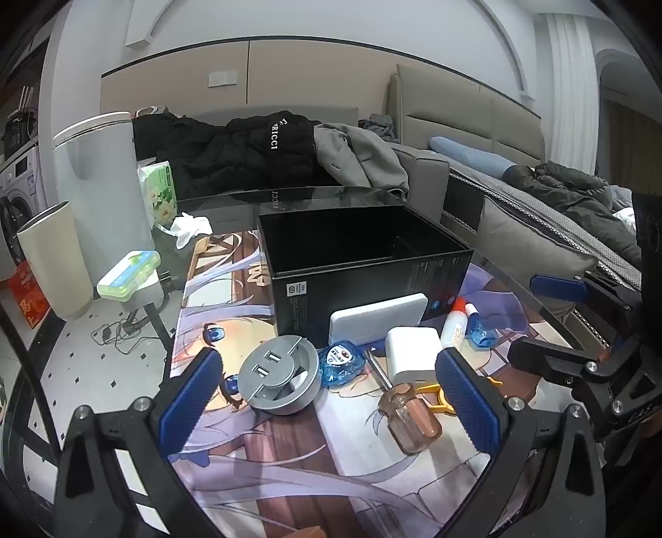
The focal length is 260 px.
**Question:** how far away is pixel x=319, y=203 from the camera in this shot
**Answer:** About 0.526 m.

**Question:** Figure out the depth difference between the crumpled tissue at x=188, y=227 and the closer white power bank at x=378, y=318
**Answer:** Around 0.166 m, I think.

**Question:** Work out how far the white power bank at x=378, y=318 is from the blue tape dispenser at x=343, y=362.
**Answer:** 0.046 m

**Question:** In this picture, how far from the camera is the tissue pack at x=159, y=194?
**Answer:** It's 0.370 m away.

